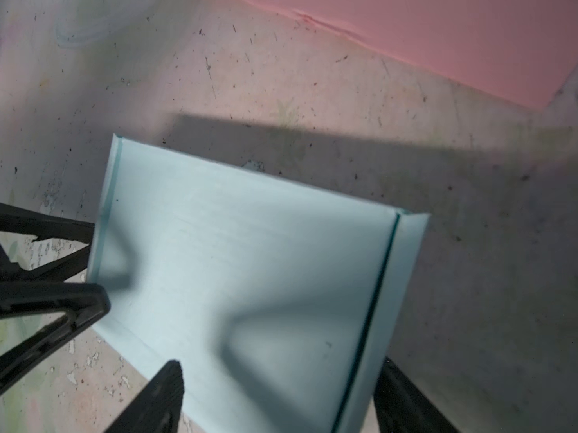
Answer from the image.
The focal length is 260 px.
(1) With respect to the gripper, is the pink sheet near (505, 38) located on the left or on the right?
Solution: I'm going with right.
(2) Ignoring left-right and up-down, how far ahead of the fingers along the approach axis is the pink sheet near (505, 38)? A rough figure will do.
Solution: 6 cm more.
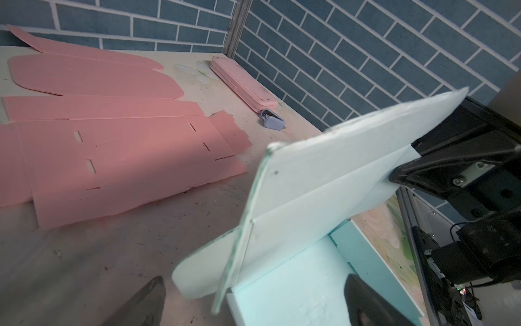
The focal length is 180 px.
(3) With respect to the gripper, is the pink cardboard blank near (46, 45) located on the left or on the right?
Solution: I'm going with left.
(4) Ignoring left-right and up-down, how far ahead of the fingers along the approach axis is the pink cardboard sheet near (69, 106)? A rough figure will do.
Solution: 19 cm more.
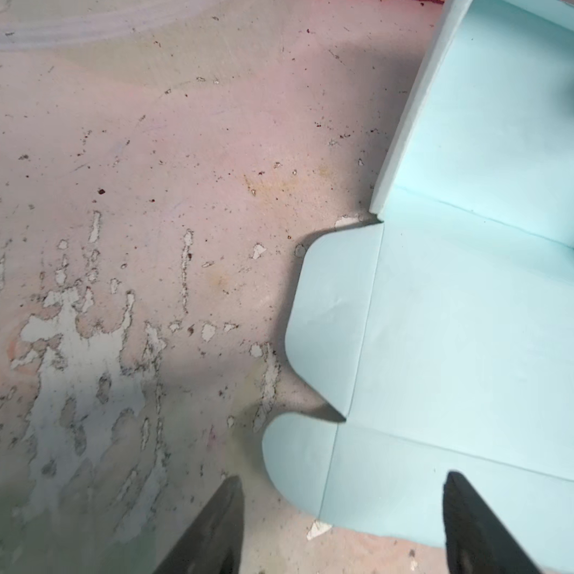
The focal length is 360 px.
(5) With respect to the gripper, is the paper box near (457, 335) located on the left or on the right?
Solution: I'm going with right.
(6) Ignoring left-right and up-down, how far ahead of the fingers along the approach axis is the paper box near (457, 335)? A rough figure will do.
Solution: 10 cm more.
